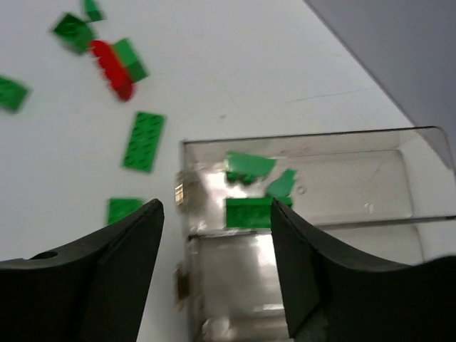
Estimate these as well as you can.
- Turn the picture upside down. Is the green lego at (146,131) now to the left or right of the small green brick at (72,30)?
- left
- Moving the small green brick at (72,30) only sideways to close the gap with the green lego at (146,131), does it go right or left?
- right
